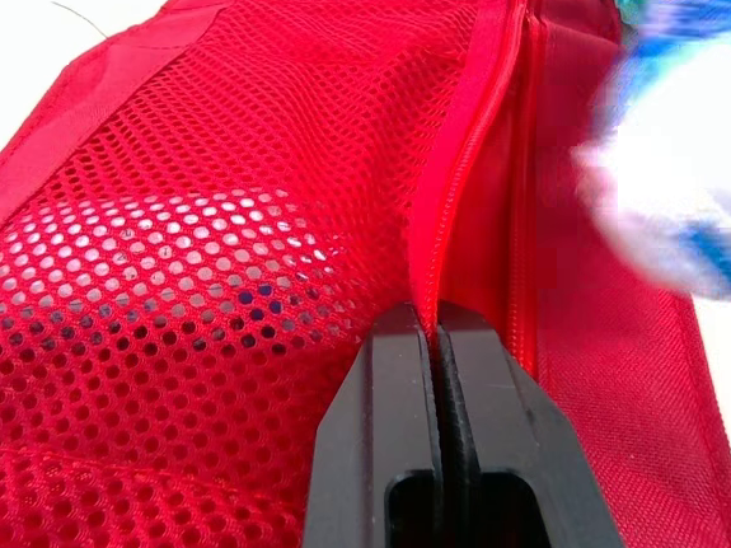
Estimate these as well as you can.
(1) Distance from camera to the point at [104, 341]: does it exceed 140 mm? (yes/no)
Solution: No.
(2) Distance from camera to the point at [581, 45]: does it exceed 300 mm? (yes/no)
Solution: No.
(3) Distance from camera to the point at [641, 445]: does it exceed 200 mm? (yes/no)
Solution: No.
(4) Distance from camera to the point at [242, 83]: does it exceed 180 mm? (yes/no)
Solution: No.
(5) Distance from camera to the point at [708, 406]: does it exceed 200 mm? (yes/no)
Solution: No.
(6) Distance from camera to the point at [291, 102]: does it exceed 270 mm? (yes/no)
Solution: No.
